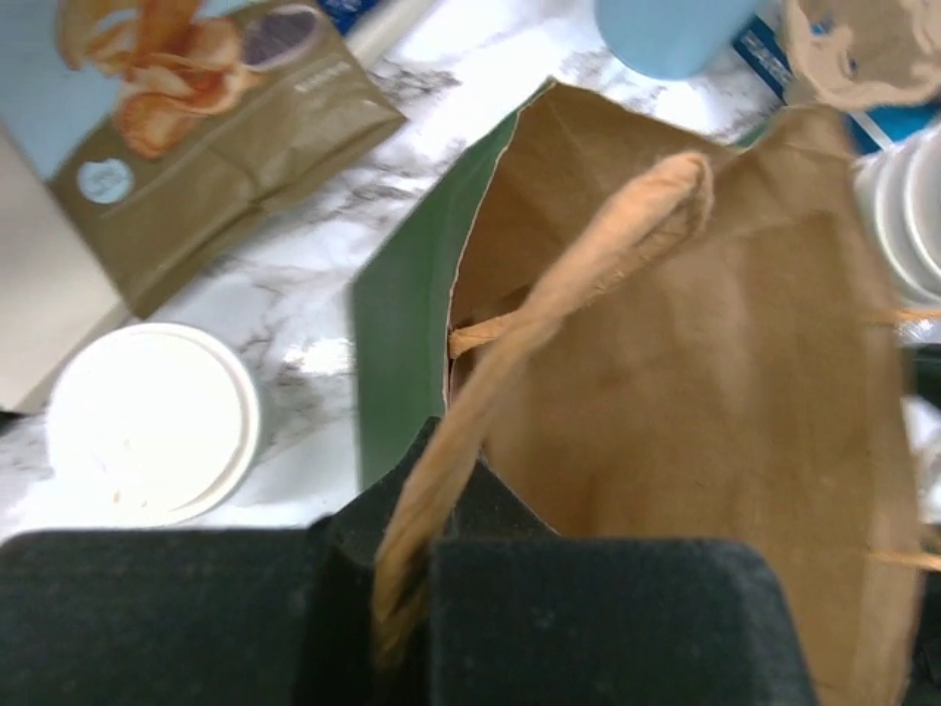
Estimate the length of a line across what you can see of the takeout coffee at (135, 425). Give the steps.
Real size ≈ 8.8 cm
Edge pixels: (44, 425), (260, 425)
Size in pixels = 260 - 44 = 216 px
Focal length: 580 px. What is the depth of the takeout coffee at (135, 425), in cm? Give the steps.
Depth = focal length · real size / size in pixels = 580 · 8.8 / 216 = 23.6 cm
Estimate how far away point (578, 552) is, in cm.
3.3
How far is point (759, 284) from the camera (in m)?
0.201
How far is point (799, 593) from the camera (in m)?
0.186
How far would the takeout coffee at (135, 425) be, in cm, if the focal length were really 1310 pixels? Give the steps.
Depth = focal length · real size / size in pixels = 1310 · 8.8 / 216 = 53.4 cm
